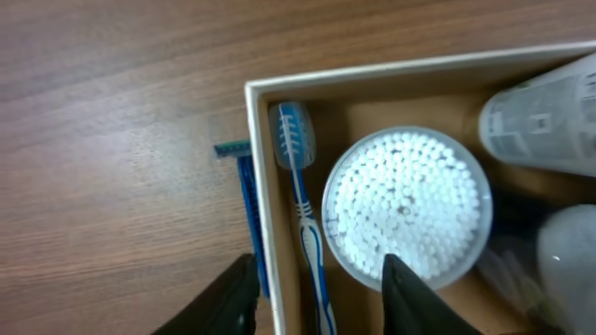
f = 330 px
fingertips to the blue razor at <251, 214> (cm)	14.5
